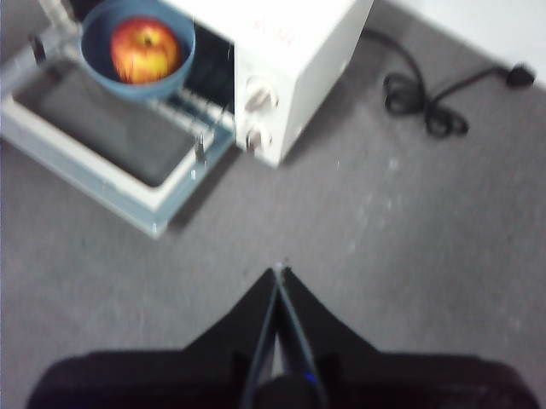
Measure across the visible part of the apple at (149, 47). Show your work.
Physical size: about 7.2 cm
Edges: (110, 57), (178, 41)
Size in pixels = sqrt((178 - 110)^2 + (57 - 41)^2) = 70 px
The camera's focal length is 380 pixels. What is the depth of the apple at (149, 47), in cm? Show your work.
Depth = focal length * physical size / size in pixels = 380 * 7.2 / 70 = 39.1 cm
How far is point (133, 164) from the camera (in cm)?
51.3
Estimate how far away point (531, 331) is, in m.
0.490
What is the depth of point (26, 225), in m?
0.468
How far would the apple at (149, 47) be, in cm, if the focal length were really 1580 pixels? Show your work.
Depth = focal length * physical size / size in pixels = 1580 * 7.2 / 70 = 162.5 cm
